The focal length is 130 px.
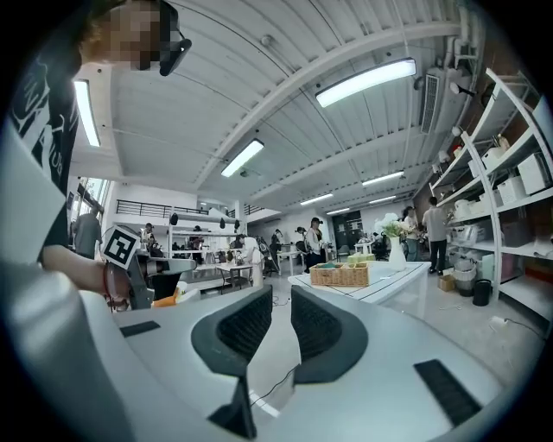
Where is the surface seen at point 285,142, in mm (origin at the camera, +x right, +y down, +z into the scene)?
(146, -1559, 2329)

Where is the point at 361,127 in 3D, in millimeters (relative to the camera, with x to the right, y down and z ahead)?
(1548, -1762, 1859)

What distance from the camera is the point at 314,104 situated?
1516 mm

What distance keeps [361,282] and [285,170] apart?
3233mm

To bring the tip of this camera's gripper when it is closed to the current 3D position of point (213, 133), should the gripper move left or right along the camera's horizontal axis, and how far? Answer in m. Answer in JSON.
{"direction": "left", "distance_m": 1.113}

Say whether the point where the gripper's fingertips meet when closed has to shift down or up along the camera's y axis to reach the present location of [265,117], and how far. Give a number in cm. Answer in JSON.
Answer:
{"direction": "up", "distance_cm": 170.5}

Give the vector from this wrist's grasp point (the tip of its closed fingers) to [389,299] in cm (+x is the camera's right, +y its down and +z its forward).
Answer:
(43.5, 24.8, 25.9)

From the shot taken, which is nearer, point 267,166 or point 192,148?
point 192,148

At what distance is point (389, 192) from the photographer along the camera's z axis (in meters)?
4.206

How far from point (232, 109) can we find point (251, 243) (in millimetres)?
2400

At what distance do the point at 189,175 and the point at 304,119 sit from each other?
120.74 inches

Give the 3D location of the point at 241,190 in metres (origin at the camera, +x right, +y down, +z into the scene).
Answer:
(-1.232, -1.070, 4.232)

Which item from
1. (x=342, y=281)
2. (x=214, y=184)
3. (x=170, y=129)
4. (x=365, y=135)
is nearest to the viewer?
(x=342, y=281)

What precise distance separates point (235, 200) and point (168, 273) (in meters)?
4.382

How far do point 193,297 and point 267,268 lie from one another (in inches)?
120.96

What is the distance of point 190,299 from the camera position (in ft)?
5.741

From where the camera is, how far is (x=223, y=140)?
2077mm

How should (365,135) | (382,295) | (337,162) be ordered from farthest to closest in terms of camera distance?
(337,162) > (365,135) > (382,295)

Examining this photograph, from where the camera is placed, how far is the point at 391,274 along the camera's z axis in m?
0.575

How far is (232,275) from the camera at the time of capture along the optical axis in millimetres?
2428

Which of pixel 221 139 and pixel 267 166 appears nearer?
pixel 221 139

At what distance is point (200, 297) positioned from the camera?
2.036 m

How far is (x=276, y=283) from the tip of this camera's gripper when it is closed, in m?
3.703

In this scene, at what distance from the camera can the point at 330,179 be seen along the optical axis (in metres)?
3.913

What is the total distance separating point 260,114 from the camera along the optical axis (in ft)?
4.801

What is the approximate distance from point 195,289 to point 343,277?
2614 millimetres

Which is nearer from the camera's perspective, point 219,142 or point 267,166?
point 219,142
